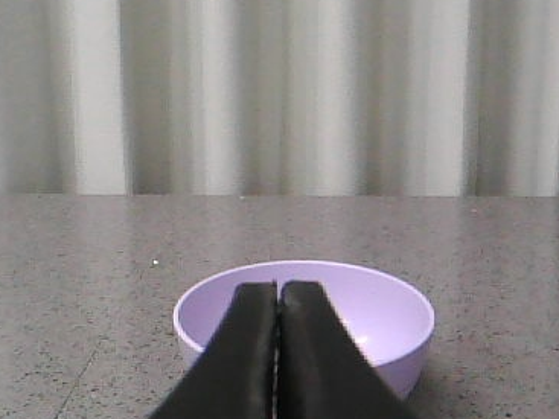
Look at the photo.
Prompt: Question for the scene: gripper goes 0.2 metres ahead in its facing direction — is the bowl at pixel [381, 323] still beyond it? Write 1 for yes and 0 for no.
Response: 1

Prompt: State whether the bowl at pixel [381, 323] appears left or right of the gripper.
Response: right

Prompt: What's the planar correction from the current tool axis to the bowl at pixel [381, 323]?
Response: 0.058 metres to the right and 0.175 metres down

